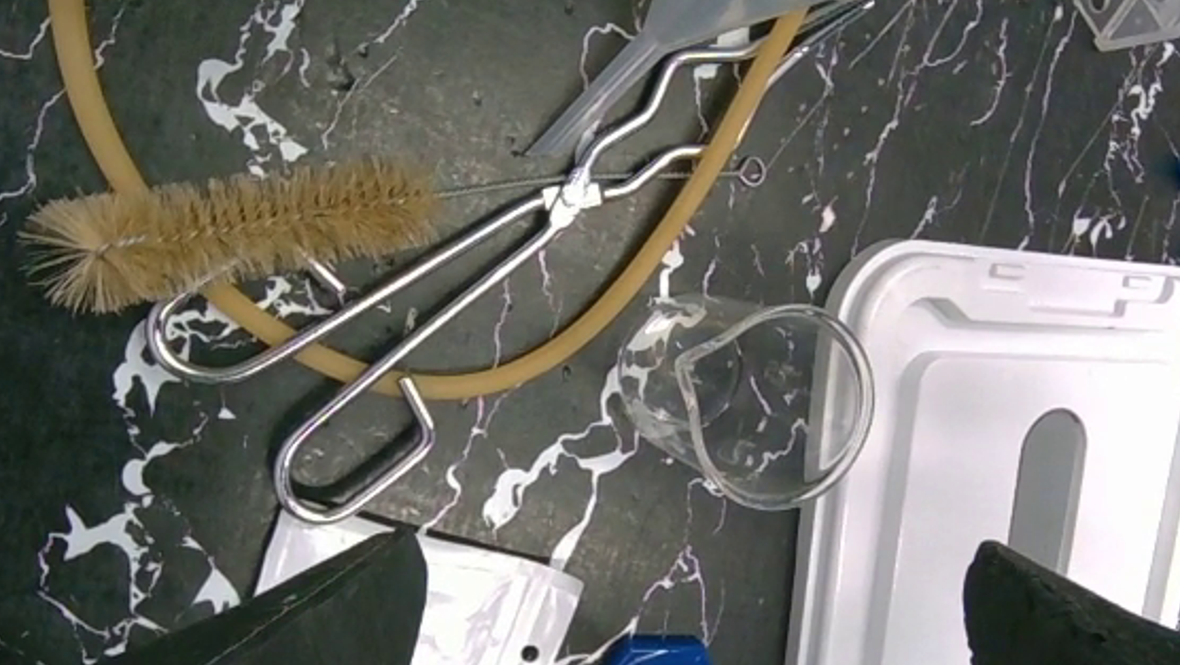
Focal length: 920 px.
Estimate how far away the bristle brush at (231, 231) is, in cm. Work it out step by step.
Actual size ~ 2.4 cm
Opposite edges: (223, 179), (240, 278)
Size in the image = sqrt((240 - 223)**2 + (278 - 179)**2) = 100 px
Distance from the camera = focal length * actual size / size in the image = 920 * 2.4 / 100 = 22.1 cm
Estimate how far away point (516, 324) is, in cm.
28.5
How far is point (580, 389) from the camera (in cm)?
29.9
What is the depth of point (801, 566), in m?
0.35
